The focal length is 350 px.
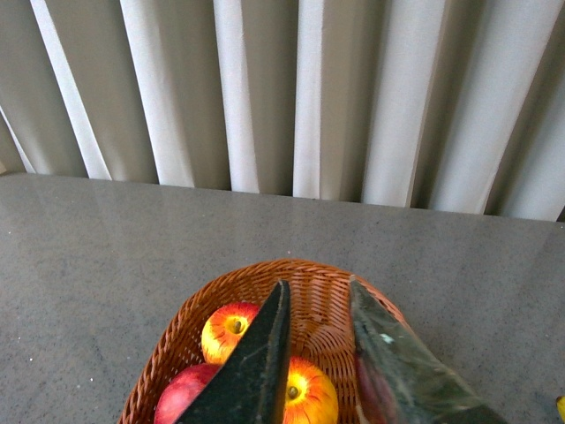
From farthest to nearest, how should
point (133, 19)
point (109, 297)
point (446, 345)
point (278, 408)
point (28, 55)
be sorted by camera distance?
point (28, 55) → point (133, 19) → point (109, 297) → point (446, 345) → point (278, 408)

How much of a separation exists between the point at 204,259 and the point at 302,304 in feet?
0.60

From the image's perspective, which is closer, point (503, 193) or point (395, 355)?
point (395, 355)

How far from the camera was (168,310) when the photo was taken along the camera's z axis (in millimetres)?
441

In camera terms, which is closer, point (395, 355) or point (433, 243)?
point (395, 355)

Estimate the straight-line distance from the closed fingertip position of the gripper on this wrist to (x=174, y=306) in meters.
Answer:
0.38

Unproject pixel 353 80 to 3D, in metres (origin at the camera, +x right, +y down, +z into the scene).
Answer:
(0.109, -0.207, 0.535)

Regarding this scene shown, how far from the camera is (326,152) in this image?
58.9 cm

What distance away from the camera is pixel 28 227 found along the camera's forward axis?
59.4 centimetres

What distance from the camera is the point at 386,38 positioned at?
497 millimetres

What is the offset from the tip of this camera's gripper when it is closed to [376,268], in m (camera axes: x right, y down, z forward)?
(0.127, 0.052, 0.405)

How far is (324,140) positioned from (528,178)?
0.36 metres

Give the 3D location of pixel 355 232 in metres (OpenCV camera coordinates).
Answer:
(0.121, 0.026, 0.580)

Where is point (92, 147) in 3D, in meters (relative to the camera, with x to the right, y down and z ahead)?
(-0.365, -0.135, 0.674)

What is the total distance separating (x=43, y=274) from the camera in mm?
498

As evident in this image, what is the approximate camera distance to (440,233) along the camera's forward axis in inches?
22.80

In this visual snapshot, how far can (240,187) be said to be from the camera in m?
0.68

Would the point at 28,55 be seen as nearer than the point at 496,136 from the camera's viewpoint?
No

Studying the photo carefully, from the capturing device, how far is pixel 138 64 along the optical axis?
54.9cm

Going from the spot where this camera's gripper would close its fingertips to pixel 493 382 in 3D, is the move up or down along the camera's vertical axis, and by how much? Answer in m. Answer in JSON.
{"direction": "down", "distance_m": 0.150}

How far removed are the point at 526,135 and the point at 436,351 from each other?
401mm

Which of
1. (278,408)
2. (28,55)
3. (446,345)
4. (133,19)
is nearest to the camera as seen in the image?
(278,408)

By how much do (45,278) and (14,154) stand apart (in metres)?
0.41

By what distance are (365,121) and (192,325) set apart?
0.42 meters

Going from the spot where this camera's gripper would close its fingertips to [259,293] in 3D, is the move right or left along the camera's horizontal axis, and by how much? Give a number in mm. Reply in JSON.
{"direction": "left", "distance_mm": 35}

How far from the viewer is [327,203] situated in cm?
65.9

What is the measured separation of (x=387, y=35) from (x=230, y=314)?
43.1cm
